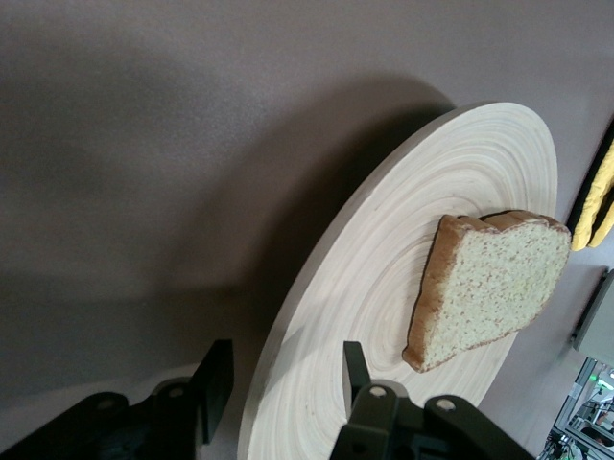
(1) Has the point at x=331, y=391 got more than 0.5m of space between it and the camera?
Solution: No
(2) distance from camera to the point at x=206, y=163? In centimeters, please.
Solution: 14.0cm, roughly.
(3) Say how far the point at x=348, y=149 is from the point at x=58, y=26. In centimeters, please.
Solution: I get 12.6cm.
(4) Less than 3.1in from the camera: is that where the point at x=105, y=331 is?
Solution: No
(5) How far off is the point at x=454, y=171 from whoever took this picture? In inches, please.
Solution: Somewhere near 8.4in.
